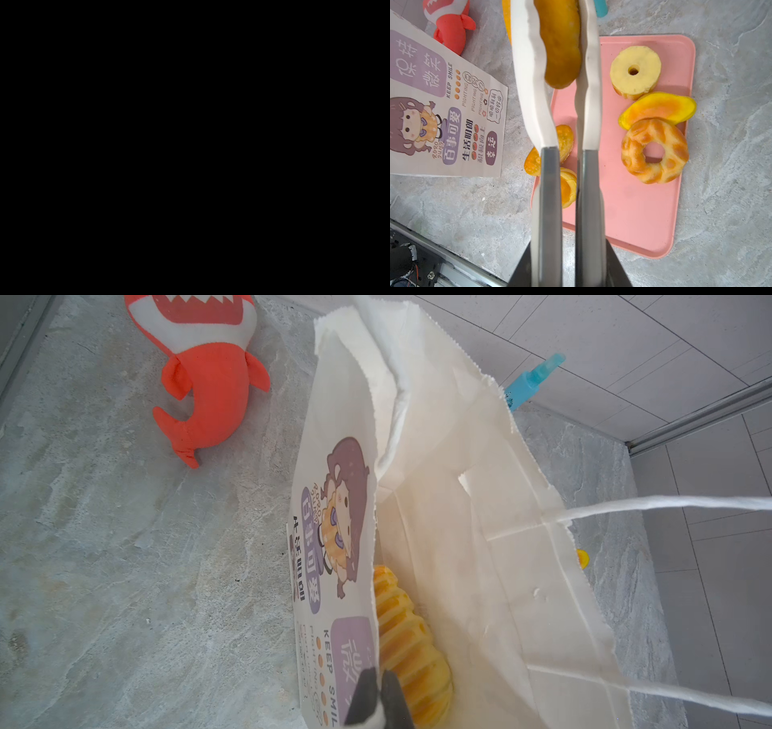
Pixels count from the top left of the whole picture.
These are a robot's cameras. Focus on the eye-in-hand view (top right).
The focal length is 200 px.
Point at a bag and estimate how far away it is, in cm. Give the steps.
Pixel: (417, 98)
Endpoints: (395, 173), (415, 27)
Size in pixels = √((415 - 395)² + (173 - 27)²) = 147 px
Physical size ≈ 21.3 cm
Depth = focal length · physical size / size in pixels = 200 · 21.3 / 147 = 29.0 cm
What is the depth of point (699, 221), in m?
0.327
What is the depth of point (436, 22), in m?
0.550
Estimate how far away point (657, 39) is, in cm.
40.1
